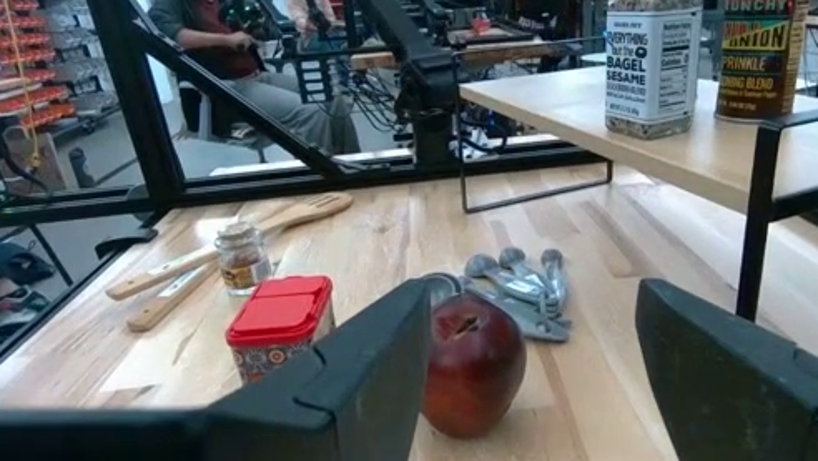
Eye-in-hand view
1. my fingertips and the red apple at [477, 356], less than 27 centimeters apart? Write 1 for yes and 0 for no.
1
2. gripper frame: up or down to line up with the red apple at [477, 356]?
down
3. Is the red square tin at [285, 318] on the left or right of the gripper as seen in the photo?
left
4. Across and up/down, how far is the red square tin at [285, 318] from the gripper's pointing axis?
12 centimeters to the left / 10 centimeters down
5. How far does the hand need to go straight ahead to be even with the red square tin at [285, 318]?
16 centimeters
